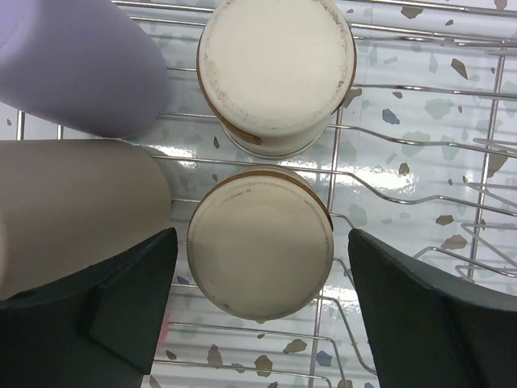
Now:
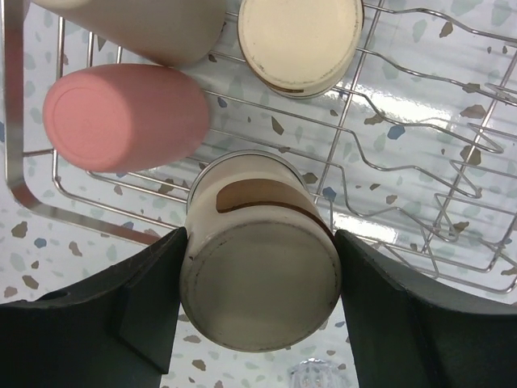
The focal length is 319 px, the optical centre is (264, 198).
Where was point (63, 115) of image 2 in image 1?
out of view
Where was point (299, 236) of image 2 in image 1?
moved
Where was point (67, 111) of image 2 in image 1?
out of view
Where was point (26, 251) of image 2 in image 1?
out of view
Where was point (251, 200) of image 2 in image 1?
moved
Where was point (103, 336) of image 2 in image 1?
on the gripper
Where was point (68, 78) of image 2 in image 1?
out of view
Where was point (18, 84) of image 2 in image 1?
out of view
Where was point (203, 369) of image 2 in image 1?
out of view
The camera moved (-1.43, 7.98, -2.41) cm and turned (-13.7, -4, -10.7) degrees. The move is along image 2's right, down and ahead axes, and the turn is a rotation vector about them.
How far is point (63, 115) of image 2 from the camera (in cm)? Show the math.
In image 1: out of view, so can't triangulate
Depth: about 16.7 cm
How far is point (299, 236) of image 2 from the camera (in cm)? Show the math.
In image 1: it moved, so can't triangulate
Depth: about 11.3 cm
